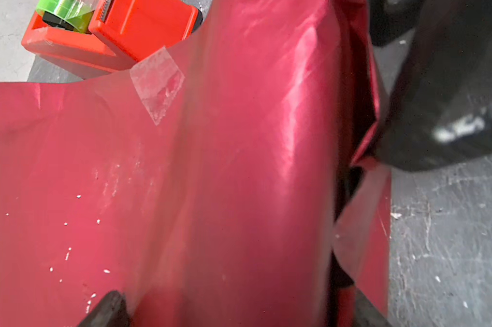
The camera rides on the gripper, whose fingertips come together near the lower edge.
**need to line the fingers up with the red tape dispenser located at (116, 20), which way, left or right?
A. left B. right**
A

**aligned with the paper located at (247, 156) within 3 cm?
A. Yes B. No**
B

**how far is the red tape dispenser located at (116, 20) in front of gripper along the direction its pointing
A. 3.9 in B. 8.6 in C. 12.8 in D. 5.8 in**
D

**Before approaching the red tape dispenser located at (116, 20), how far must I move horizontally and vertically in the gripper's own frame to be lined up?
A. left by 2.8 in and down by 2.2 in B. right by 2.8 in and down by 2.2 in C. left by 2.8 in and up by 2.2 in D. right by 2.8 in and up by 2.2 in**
C

